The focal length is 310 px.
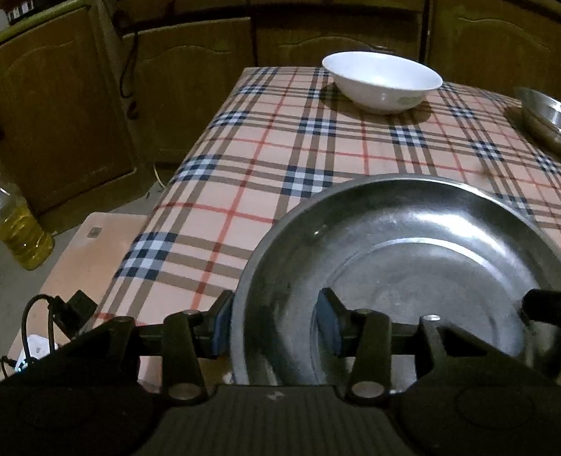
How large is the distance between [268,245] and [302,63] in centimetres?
62.0

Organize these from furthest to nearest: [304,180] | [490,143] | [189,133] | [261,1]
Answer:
[189,133], [261,1], [490,143], [304,180]

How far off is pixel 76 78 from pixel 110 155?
273 millimetres

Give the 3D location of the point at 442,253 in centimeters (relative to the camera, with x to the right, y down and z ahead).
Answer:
(10.8, 1.7, 18.8)

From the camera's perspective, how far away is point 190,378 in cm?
6.5

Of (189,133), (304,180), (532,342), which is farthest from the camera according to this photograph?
(189,133)

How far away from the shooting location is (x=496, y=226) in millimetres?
179

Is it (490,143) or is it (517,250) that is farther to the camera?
(490,143)

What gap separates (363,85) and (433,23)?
426mm

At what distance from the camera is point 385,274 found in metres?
0.182

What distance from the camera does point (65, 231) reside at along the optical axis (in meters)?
0.877

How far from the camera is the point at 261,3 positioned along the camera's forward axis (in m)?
0.540

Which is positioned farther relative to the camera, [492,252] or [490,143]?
[490,143]

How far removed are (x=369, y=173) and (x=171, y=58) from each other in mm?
660

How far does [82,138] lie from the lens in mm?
747

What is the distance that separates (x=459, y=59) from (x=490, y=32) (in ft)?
0.361

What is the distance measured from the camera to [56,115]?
65.7cm

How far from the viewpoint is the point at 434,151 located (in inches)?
11.51

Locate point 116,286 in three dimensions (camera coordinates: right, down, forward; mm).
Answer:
(-109, 39, 183)

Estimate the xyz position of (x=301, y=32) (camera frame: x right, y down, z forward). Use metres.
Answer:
(0.046, -0.433, 0.588)

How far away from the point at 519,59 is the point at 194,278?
792mm

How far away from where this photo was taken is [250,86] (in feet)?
1.383

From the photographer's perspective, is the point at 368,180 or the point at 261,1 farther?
the point at 261,1
